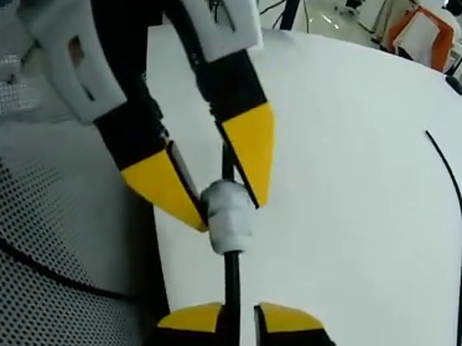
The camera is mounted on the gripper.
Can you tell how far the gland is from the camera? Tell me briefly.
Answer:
That's 106 mm.
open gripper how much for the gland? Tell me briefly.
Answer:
I'd put it at 20 mm.
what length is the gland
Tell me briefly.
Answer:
32 mm or so.
